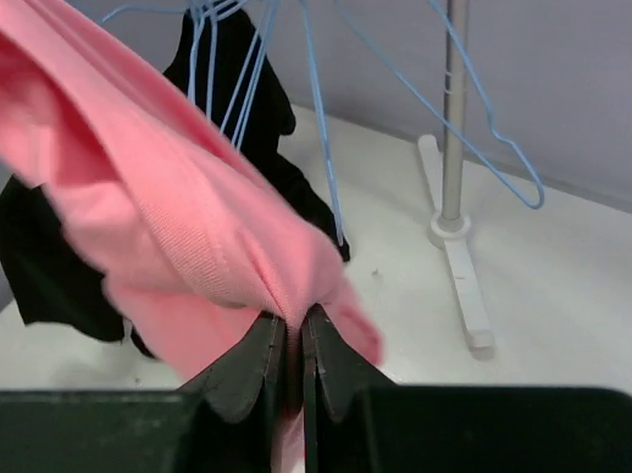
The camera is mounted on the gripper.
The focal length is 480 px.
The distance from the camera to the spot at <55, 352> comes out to six hundred seventy-seven millimetres.
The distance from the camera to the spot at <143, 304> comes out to one hundred sixty-one millimetres.
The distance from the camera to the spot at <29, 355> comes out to six hundred eighty millimetres.
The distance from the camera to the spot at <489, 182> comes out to seven hundred fifty-four millimetres.
